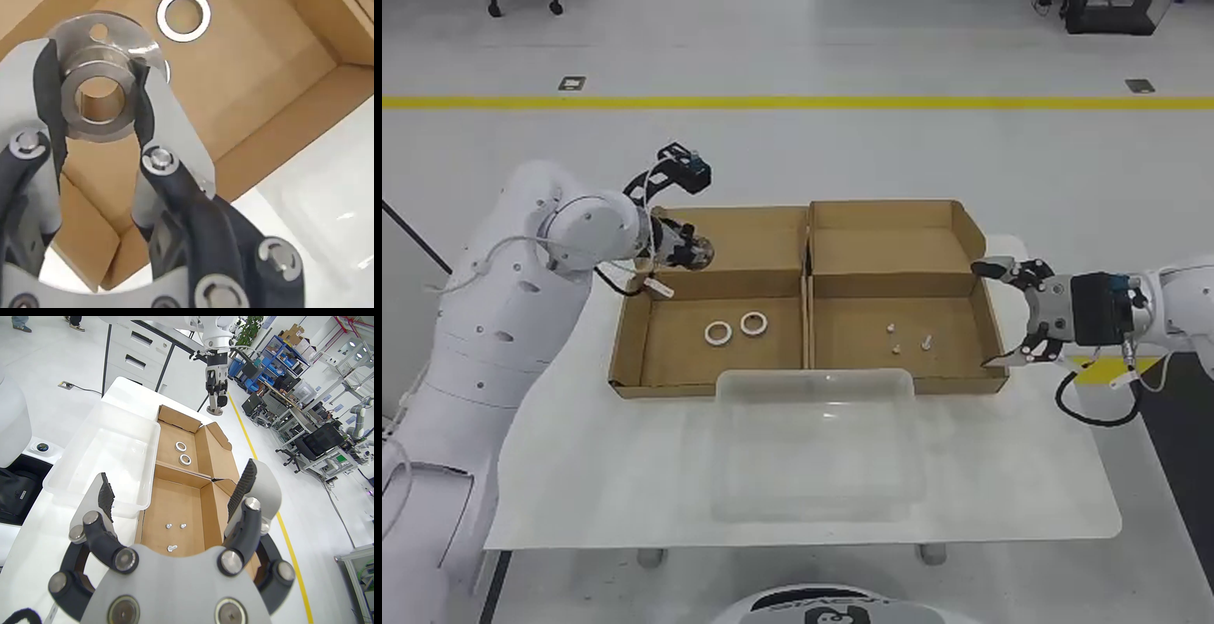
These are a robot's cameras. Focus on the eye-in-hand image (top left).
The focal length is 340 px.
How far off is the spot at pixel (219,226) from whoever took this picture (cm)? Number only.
8.4
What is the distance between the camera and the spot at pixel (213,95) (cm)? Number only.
34.8
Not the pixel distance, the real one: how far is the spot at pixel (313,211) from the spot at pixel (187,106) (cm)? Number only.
16.9
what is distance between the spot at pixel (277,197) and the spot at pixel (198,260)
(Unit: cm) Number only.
32.7
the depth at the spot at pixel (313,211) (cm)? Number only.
40.2
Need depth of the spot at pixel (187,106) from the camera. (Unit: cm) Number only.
34.8
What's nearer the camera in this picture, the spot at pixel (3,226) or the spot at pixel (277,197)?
spot at pixel (3,226)
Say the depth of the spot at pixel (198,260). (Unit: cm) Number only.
7.7
